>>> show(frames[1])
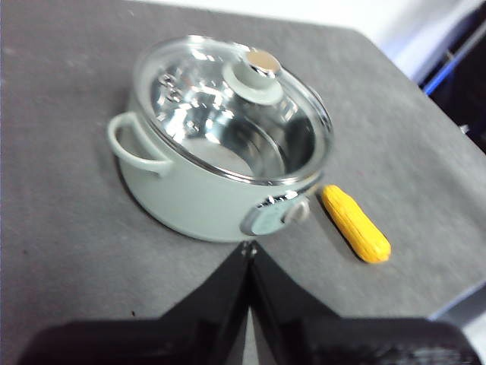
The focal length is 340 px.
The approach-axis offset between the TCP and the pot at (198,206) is 20.4 centimetres.
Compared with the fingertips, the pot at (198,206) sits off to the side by 5.1 centimetres left.
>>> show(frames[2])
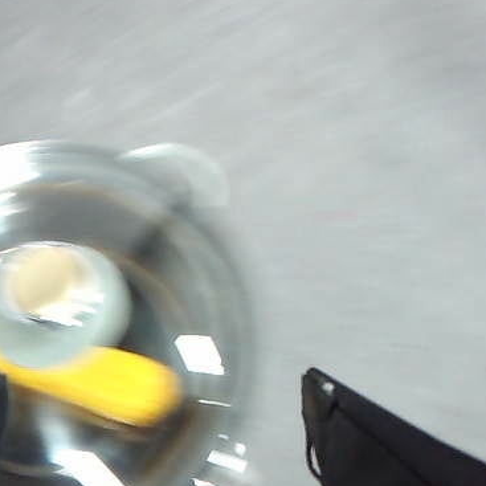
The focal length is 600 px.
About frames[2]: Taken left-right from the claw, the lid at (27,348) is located 6.4 centimetres left.
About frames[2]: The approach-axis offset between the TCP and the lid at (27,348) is 15.3 centimetres.
